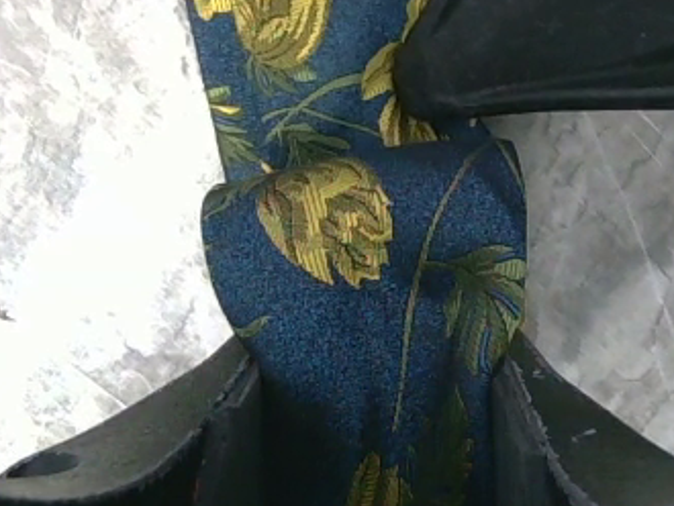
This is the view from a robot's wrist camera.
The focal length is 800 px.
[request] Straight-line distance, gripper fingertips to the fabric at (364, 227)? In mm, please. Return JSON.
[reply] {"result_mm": 38}
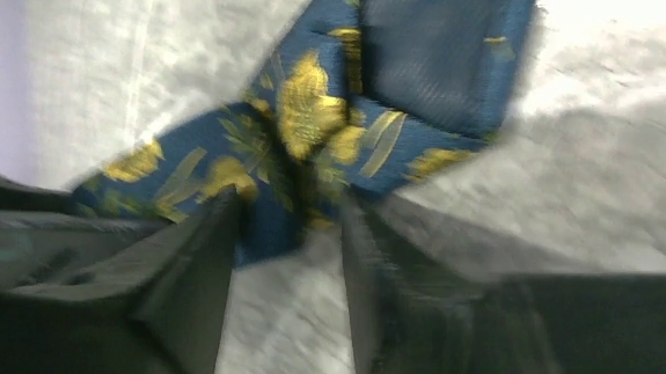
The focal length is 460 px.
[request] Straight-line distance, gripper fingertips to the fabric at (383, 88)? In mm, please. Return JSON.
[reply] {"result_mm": 47}
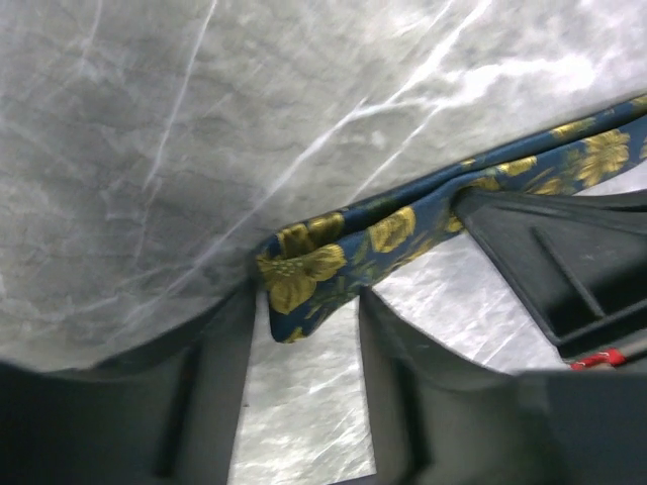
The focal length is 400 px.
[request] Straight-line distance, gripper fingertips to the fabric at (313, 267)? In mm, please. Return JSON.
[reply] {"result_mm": 19}
